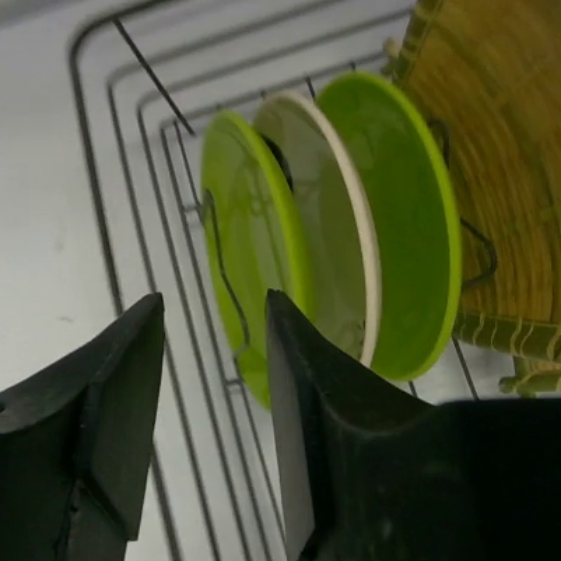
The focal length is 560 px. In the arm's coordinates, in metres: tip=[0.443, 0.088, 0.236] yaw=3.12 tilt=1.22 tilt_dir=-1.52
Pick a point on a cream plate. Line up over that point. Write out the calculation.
Cream plate: at (325, 221)
Where the gripper would land: (289, 370)
Error right in the image ≈ 0.029 m
Error up in the image ≈ 0.050 m
Image right, in the arm's axes = (cos(yaw), sin(yaw)) = (cos(3.12), sin(3.12)) = (-1.000, 0.022)
Image up, in the arm's axes = (-sin(yaw), cos(yaw)) = (-0.022, -1.000)
Move = error right × image right + error up × image up = 0.029 × (-1.000, 0.022) + 0.050 × (-0.022, -1.000) = (-0.030, -0.049) m
Goal = tip + move = (0.443, 0.088) + (-0.030, -0.049) = (0.413, 0.039) m
Distance to move = √((-0.030)² + (-0.049)²) = 0.057 m
Lined up already (within 0.02 m)? 0.057 ≥ 0.02, so no
